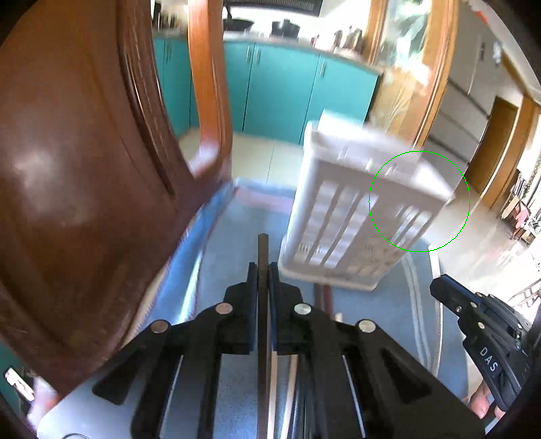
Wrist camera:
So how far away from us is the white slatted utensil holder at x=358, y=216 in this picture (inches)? 6.7 inches
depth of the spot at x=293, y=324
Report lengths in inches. 3.0 inches
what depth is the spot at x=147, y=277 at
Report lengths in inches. 6.2 inches
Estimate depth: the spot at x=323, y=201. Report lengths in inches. 6.7 inches
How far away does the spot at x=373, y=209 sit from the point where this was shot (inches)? 6.4 inches
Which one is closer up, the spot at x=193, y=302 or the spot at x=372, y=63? the spot at x=193, y=302
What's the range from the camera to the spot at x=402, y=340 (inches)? 7.7 inches
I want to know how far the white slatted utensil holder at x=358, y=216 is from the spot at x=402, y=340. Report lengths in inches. 7.7 inches
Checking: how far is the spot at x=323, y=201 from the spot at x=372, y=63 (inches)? 69.1 inches
